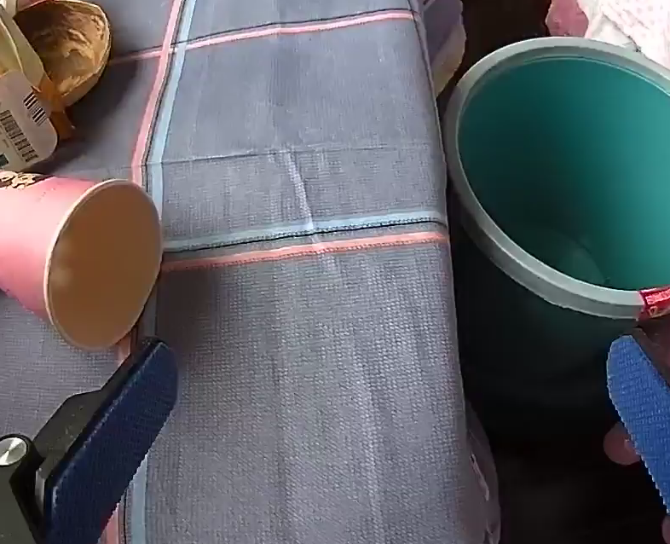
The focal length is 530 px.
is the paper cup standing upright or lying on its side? lying on its side
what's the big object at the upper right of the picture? a teal bin
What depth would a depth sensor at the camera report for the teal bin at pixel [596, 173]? 0.453 m
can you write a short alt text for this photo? a gripper reaches over a cloth-covered surface holding a pink paper cup, with a green bin beside it.
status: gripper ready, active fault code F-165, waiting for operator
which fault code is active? F-165
